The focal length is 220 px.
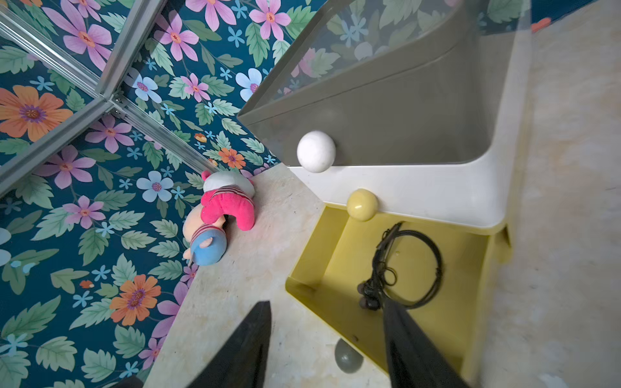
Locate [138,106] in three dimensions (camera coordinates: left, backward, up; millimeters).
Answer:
(507, -602, 214)

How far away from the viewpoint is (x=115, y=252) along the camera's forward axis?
1.767ft

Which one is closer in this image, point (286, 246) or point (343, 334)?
point (343, 334)

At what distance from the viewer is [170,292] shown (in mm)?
607

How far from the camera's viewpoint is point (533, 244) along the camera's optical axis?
198mm

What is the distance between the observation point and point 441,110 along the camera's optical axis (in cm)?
10.8

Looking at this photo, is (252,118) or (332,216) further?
(332,216)

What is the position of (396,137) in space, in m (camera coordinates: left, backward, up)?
(-0.046, -0.133, 0.029)

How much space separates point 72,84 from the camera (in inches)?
20.15

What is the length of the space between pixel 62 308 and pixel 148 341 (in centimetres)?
18.8

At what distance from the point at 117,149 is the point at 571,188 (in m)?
0.872

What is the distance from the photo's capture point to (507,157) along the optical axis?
0.147m

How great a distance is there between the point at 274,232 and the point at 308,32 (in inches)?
13.08

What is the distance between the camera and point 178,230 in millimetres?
660

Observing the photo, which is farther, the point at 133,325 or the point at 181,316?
the point at 133,325

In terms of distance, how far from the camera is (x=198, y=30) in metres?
0.438

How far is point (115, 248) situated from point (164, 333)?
242 millimetres
